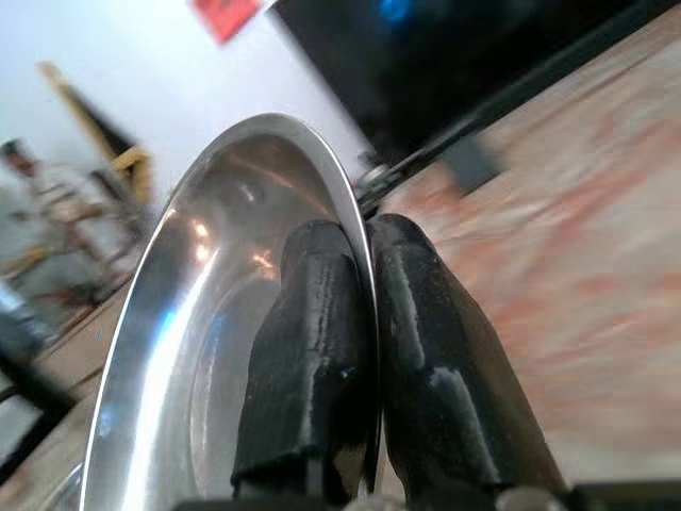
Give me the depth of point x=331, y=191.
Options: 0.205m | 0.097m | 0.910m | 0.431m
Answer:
0.097m
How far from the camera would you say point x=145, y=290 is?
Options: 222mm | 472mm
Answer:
222mm
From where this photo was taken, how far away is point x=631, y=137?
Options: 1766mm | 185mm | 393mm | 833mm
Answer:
393mm
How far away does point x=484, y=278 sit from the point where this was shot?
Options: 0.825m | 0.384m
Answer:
0.384m
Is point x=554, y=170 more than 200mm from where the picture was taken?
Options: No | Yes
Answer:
Yes
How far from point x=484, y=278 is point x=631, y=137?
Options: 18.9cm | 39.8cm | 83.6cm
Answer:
18.9cm
